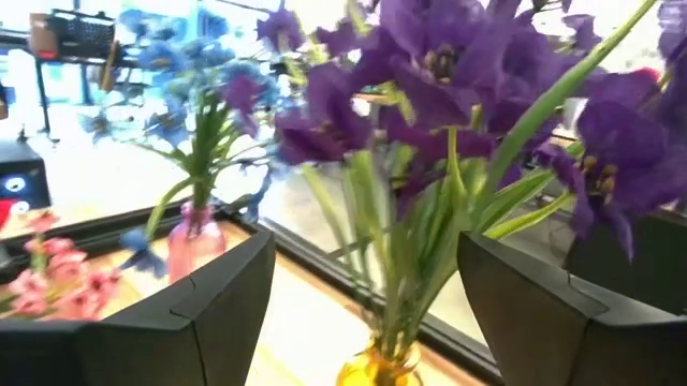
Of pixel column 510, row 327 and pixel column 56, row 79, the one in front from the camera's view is pixel column 510, row 327.
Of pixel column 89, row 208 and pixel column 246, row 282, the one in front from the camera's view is pixel column 246, row 282.
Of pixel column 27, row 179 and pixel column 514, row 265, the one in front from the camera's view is pixel column 514, row 265.
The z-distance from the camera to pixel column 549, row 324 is 2.7 in.
